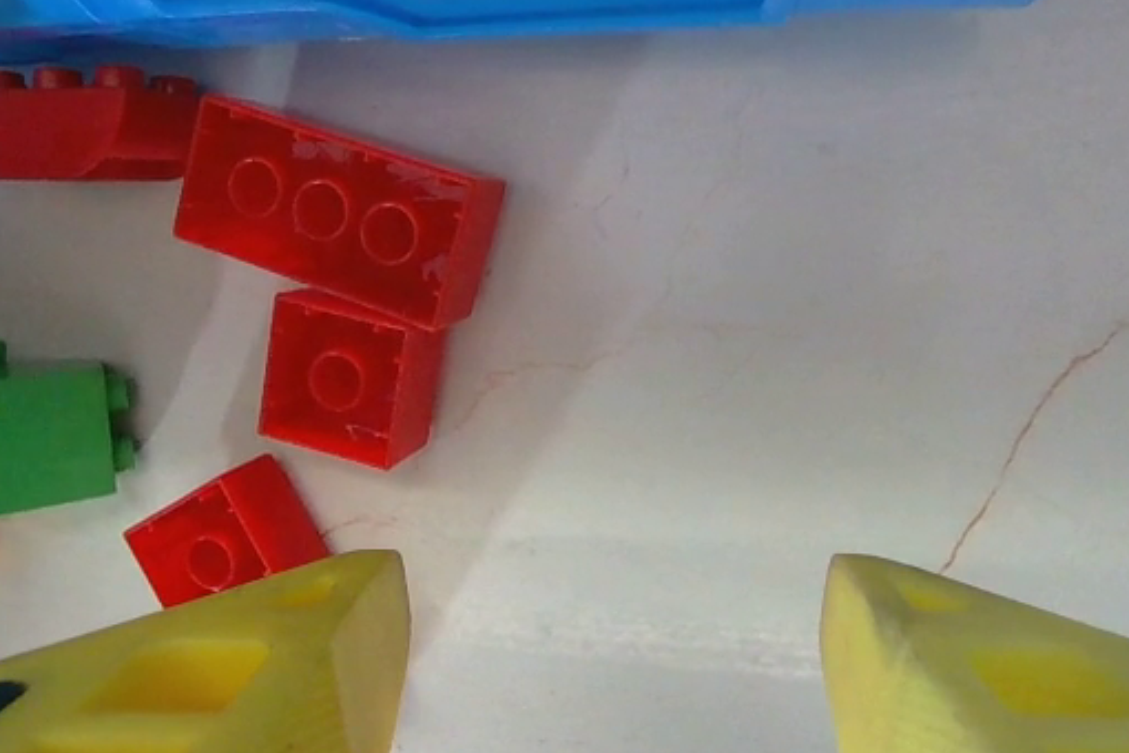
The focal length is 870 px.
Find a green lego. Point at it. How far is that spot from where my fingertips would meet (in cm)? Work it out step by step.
Where the fingertips would meet: pixel (617, 594), depth ≈ 9.4 cm
Green lego: pixel (45, 448), depth ≈ 20.2 cm
Ahead = object depth − fingertip depth = 20.2 − 9.4 = 10.8 cm
Right of the fingertips ≈ -13.3 cm
Down from the fingertips ≈ 0.5 cm
Total distance = √(ahead² + right² + down²) = √(10.8² + (-13.3)² + 0.5²) = 17.1 cm
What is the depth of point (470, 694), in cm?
20.7
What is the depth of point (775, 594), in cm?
18.8
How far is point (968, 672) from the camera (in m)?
0.07
